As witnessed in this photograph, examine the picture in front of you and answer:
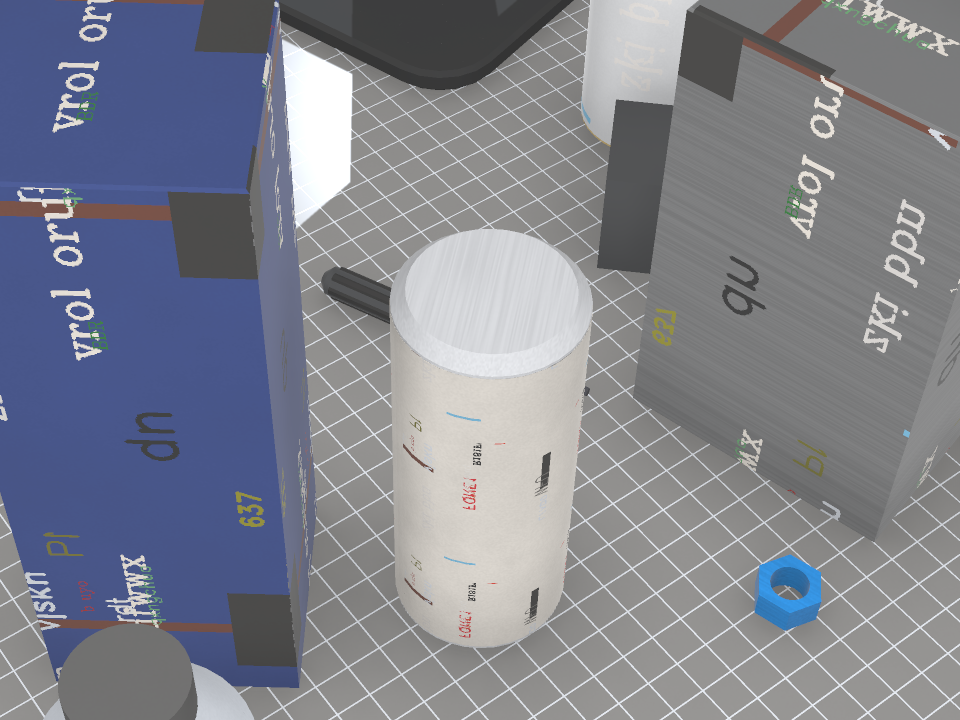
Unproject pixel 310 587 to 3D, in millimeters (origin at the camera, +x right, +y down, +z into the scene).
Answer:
(-53, 72, 551)

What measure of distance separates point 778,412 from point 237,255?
0.755ft

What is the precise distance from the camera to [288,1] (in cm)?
73.3

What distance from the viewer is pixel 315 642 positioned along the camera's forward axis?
537 millimetres

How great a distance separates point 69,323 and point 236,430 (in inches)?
2.04

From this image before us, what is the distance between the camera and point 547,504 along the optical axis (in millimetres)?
489

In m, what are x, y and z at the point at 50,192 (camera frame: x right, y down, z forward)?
(-0.092, -0.036, 0.375)

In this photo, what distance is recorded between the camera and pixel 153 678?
1.298ft

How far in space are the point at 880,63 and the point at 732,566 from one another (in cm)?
17.5

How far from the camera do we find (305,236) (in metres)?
0.655

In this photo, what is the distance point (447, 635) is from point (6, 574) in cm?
14.2

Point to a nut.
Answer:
(795, 579)

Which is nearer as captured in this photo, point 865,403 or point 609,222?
point 865,403

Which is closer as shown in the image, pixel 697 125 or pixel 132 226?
pixel 132 226

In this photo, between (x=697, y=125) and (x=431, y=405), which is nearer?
(x=431, y=405)

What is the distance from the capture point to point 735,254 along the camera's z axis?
0.528 metres

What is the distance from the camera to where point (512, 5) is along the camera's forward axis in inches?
28.94

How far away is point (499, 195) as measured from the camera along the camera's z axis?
67.2cm
